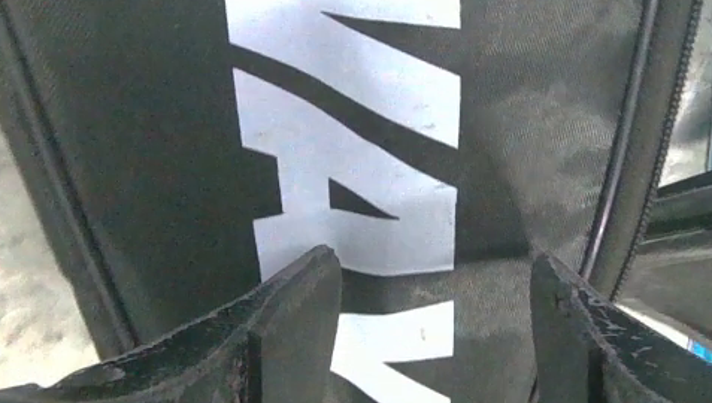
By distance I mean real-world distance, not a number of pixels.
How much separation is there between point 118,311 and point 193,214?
2.7cm

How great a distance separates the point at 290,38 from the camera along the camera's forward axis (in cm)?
12.5

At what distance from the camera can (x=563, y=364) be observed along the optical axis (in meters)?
0.094

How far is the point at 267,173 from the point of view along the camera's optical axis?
137 mm

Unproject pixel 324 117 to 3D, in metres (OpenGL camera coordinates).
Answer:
(-0.006, 0.017, -0.133)

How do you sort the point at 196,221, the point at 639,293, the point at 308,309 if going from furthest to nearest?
the point at 639,293 > the point at 196,221 > the point at 308,309

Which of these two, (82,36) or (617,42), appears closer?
(82,36)

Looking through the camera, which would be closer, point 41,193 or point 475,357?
point 41,193

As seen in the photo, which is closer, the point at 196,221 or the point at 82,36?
the point at 82,36

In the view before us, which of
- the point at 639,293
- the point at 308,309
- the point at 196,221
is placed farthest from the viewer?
the point at 639,293

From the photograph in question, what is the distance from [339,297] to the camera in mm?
145

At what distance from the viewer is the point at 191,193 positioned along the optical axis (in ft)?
0.444

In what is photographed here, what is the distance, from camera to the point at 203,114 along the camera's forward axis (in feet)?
0.423

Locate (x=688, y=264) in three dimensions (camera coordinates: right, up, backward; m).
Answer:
(0.082, -0.016, -0.149)

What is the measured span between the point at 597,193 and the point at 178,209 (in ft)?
0.318

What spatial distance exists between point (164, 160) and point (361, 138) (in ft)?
0.126

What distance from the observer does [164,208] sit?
0.136m

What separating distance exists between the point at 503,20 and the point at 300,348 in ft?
0.254

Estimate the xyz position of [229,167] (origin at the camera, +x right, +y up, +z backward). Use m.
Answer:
(-0.025, 0.007, -0.135)

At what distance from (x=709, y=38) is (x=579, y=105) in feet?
0.341

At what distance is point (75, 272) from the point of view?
14.2 cm

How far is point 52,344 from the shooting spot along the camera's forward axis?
5.89 inches

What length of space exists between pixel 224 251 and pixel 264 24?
0.159 ft
